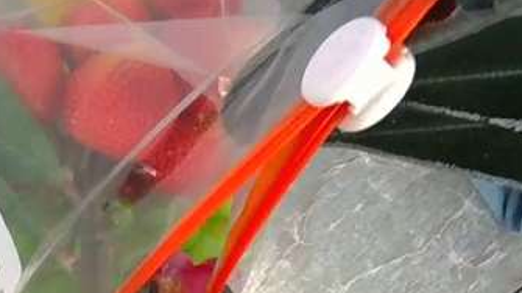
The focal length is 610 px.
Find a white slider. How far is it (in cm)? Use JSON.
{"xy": [357, 63], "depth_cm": 9.1}
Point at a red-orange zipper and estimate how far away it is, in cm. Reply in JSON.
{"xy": [259, 164], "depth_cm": 10.4}
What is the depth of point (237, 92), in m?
0.143
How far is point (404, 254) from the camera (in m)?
0.396
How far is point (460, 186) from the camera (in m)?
0.403
